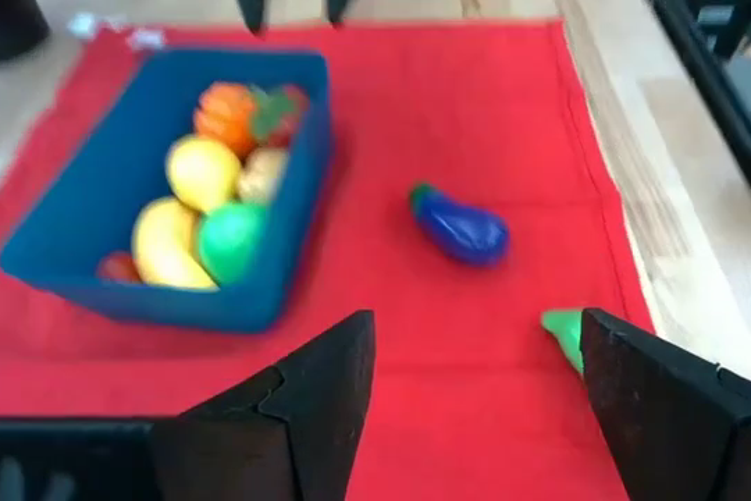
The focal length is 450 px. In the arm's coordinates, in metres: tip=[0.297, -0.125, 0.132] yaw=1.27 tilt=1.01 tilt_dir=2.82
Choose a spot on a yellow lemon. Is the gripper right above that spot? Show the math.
Yellow lemon: at (203, 167)
Going straight down, the gripper lands at: (443, 460)
Offset right in the image ≈ -0.141 m
Offset up in the image ≈ 0.154 m
Image right, in the arm's axes = (cos(yaw), sin(yaw)) = (cos(1.27), sin(1.27)) = (0.296, 0.955)
Image up, in the arm's axes = (-sin(yaw), cos(yaw)) = (-0.955, 0.296)
Move = offset right · image right + offset up · image up = -0.141 · (0.296, 0.955) + 0.154 · (-0.955, 0.296) = (-0.189, -0.089) m
Target = tip + move = (0.297, -0.125) + (-0.189, -0.089) = (0.108, -0.214) m
Length of the move = √((-0.189)² + (-0.089)²) = 0.209 m
Lined up (within 0.02 m)? 0.209 ≥ 0.02, so no
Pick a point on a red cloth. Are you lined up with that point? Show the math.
Red cloth: at (459, 99)
Going straight down, the gripper lands at: (443, 460)
Offset right in the image ≈ 0.019 m
Offset up in the image ≈ 0.272 m
Image right, in the arm's axes = (cos(yaw), sin(yaw)) = (cos(1.27), sin(1.27)) = (0.296, 0.955)
Image up, in the arm's axes = (-sin(yaw), cos(yaw)) = (-0.955, 0.296)
Move = offset right · image right + offset up · image up = 0.019 · (0.296, 0.955) + 0.272 · (-0.955, 0.296) = (-0.254, 0.099) m
Target = tip + move = (0.297, -0.125) + (-0.254, 0.099) = (0.043, -0.026) m
Length of the move = √((-0.254)² + 0.099²) = 0.273 m
Lined up (within 0.02 m)? 0.273 ≥ 0.02, so no
